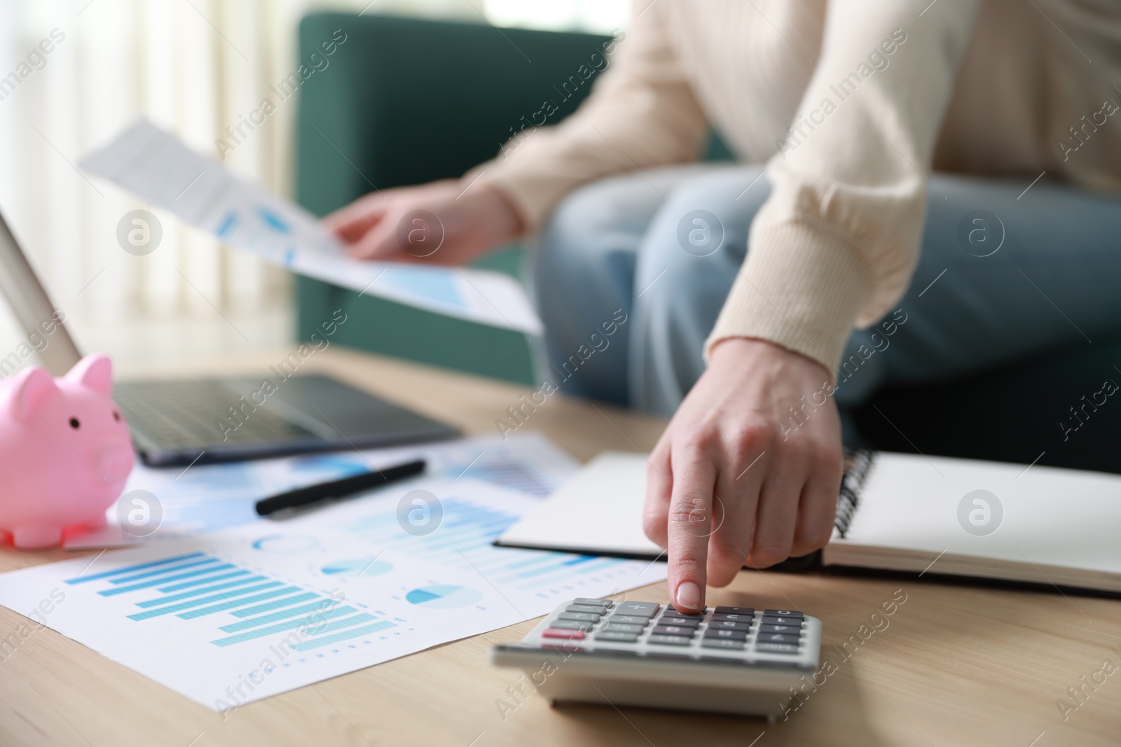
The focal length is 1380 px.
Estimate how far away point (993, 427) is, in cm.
96.4
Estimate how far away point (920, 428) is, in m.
0.987
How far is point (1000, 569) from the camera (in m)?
0.657
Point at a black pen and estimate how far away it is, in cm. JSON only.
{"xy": [338, 489], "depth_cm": 76.2}
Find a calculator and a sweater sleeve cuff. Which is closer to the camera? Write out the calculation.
Calculator: at (668, 657), depth ≈ 52.6 cm
Sweater sleeve cuff: at (796, 291), depth ≈ 69.0 cm
Comparison: 52.6 < 69.0
Answer: calculator
